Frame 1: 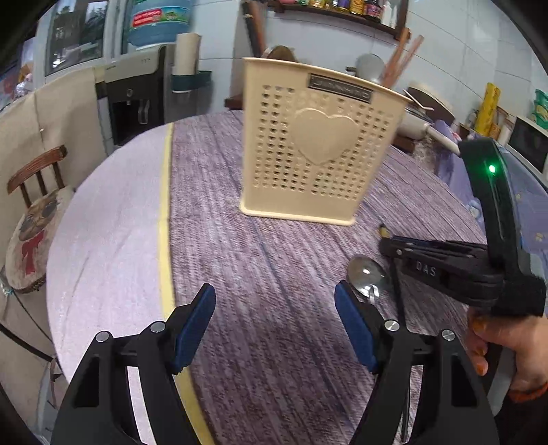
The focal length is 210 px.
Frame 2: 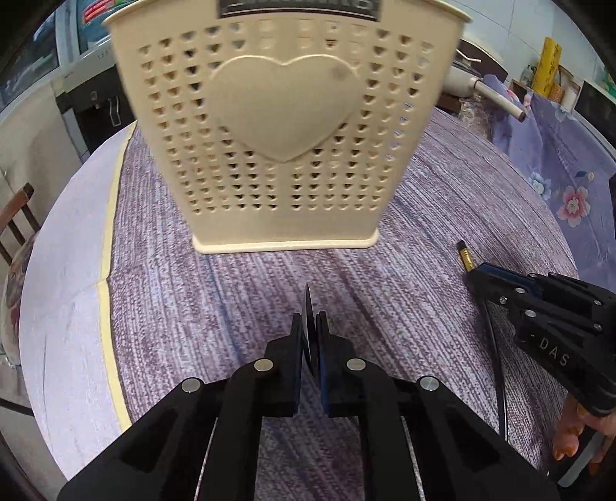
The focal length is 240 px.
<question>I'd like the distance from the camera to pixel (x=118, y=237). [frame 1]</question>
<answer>~174 mm</answer>
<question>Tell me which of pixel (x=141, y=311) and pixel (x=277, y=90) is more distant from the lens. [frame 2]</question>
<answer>pixel (x=141, y=311)</answer>
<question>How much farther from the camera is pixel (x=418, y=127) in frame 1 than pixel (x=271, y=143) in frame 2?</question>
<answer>506 mm</answer>
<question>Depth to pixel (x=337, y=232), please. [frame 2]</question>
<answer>~150 mm</answer>
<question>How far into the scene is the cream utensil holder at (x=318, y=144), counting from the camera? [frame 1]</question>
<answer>~163 mm</answer>
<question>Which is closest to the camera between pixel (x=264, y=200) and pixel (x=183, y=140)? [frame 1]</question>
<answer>pixel (x=264, y=200)</answer>
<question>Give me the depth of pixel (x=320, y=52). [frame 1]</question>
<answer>~814 mm</answer>
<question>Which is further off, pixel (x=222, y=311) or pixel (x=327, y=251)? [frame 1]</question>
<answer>pixel (x=327, y=251)</answer>
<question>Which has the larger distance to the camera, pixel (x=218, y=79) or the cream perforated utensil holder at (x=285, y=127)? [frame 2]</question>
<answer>the cream perforated utensil holder at (x=285, y=127)</answer>
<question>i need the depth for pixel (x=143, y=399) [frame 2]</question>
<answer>~94 mm</answer>
